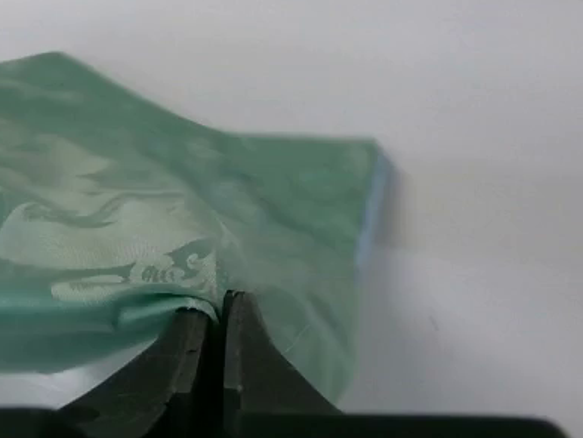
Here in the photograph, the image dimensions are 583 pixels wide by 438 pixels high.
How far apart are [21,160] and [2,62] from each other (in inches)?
6.29

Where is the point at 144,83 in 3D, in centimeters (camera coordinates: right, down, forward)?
(-12.4, -11.3, 49.0)

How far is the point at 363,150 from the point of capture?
1.449 ft

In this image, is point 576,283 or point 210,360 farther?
point 576,283

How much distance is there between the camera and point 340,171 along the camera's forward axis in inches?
17.23

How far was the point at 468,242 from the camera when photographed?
413 mm

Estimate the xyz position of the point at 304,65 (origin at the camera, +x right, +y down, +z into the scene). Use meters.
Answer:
(0.009, -0.122, 0.477)

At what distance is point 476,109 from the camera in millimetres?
446

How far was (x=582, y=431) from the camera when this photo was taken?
0.37 m

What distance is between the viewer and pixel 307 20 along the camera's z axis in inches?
19.34

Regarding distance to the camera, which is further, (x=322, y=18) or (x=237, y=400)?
(x=322, y=18)

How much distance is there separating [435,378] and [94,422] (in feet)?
1.13

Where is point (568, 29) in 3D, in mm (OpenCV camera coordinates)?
(206, -142, 459)

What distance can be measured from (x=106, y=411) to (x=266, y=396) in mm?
22

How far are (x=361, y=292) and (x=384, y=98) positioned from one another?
15.1 cm

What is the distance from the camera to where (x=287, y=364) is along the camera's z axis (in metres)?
0.10

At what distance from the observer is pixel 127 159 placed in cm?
43.1

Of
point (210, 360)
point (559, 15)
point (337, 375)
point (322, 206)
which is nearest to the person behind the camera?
point (210, 360)

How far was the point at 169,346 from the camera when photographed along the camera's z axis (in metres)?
0.10

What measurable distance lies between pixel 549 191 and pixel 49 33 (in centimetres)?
43.5

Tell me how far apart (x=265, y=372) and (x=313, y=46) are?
42.4 cm

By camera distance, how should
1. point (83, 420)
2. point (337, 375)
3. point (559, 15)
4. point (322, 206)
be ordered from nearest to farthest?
point (83, 420), point (337, 375), point (322, 206), point (559, 15)

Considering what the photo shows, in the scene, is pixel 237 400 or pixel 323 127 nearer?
pixel 237 400
